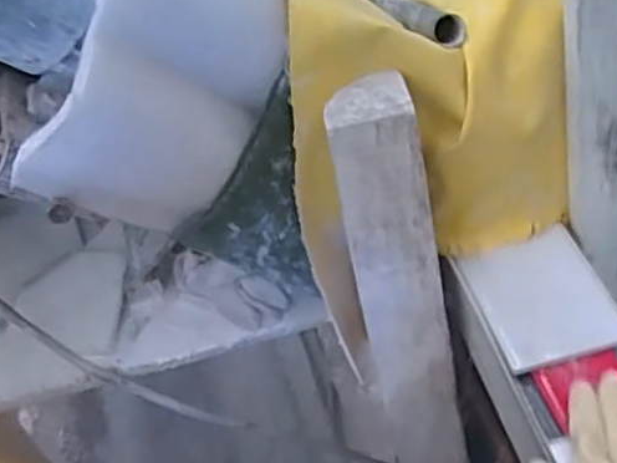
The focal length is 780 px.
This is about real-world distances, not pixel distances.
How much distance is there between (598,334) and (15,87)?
0.48 metres

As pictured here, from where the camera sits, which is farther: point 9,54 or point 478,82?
point 478,82

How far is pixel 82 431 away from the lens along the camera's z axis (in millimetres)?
1438

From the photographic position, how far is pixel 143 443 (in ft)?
4.71

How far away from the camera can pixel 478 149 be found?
603 mm

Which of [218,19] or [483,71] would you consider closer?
[218,19]

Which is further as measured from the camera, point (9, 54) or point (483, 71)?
point (483, 71)

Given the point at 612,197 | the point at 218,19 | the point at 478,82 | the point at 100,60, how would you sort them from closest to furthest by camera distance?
1. the point at 100,60
2. the point at 218,19
3. the point at 478,82
4. the point at 612,197

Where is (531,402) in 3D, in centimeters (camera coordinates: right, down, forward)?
(16.9, 12.8, 61.0)

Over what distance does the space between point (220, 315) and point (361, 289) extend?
17.5 centimetres

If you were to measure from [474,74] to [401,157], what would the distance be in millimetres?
93

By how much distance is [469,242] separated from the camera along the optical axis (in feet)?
2.20

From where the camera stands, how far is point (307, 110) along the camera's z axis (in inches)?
22.61

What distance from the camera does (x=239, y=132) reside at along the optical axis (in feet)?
1.84

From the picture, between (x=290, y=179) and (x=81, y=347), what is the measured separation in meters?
0.27

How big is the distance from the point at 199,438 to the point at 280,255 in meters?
0.88

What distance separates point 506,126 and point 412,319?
17.3 cm

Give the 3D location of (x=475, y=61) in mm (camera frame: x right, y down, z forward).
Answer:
(126, -129, 584)

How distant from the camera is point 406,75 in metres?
0.58

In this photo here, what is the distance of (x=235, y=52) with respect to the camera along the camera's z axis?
54.1cm

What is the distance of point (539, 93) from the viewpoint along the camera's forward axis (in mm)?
605

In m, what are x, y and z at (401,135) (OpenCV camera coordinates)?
(0.065, -0.069, 0.546)

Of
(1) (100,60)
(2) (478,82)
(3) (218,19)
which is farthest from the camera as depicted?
(2) (478,82)
